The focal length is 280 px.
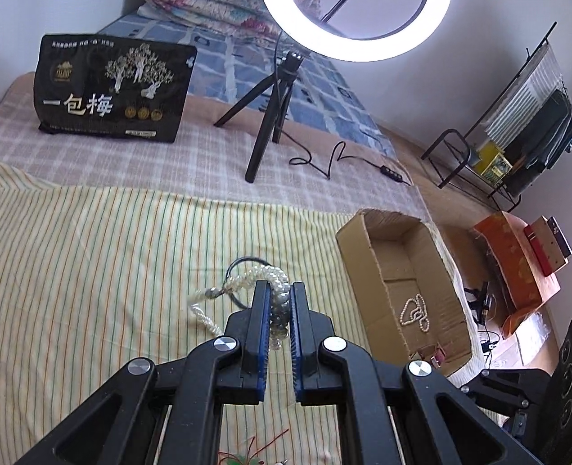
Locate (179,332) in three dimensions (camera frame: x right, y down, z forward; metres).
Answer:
(-0.103, 0.098, 0.244)

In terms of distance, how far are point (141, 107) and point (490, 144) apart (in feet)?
7.915

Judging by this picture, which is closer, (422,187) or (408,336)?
(408,336)

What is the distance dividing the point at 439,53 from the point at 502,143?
2.923 feet

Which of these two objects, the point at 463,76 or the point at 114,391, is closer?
the point at 114,391

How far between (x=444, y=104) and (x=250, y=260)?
7.184 ft

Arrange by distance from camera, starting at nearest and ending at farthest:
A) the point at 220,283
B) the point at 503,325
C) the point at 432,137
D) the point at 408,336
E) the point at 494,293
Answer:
the point at 220,283, the point at 408,336, the point at 503,325, the point at 494,293, the point at 432,137

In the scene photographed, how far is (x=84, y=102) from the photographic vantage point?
0.272 m

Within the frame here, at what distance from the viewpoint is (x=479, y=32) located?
3.945ft

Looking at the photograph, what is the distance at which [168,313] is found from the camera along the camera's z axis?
9.79 inches

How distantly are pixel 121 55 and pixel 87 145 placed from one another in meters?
0.135

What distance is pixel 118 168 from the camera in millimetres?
312

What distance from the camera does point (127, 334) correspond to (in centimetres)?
21.7

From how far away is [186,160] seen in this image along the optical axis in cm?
37.7

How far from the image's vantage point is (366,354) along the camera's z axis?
76 millimetres

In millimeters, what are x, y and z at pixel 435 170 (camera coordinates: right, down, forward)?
(1202, -478, 1949)

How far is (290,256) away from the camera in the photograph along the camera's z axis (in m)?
0.363

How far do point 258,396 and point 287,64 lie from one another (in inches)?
15.52

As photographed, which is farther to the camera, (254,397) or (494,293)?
(494,293)

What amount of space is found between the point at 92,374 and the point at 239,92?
2.060 feet

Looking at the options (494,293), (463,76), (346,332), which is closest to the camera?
(346,332)

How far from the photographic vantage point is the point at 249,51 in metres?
0.825

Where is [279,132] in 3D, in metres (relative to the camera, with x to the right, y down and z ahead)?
(-0.012, -0.182, 0.481)
